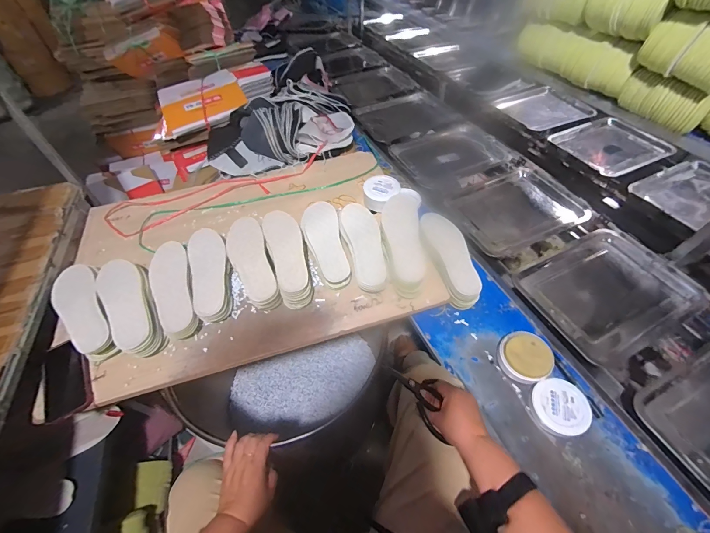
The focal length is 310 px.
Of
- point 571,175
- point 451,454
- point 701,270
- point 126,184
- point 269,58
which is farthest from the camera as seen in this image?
point 269,58

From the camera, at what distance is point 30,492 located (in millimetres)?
670

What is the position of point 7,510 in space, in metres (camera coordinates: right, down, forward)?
(-0.720, 0.505, 0.645)

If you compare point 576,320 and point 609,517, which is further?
point 576,320

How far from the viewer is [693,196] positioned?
33.91 inches

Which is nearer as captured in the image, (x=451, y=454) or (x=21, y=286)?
(x=451, y=454)

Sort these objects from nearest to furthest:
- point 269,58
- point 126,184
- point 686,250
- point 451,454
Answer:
1. point 451,454
2. point 686,250
3. point 126,184
4. point 269,58

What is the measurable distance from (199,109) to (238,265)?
785 millimetres

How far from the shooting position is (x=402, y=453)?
0.56 meters

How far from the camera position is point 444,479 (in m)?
0.49

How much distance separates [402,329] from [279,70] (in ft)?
4.33

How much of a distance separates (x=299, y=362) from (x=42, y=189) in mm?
908

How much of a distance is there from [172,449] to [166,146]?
107.0 centimetres

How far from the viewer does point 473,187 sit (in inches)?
39.63

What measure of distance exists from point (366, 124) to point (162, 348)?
111.6 cm

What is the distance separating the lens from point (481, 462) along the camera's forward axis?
16.62 inches

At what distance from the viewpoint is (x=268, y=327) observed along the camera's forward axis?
69.5cm

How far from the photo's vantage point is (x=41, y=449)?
0.70 m

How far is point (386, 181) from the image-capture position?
0.88m

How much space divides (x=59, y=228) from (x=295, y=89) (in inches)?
33.80

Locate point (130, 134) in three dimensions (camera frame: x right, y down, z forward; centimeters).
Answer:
(-132.8, -78.1, 183.7)

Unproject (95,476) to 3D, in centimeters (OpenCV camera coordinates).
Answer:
(-61.1, 49.3, 73.2)

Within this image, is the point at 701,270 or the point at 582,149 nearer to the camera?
the point at 701,270
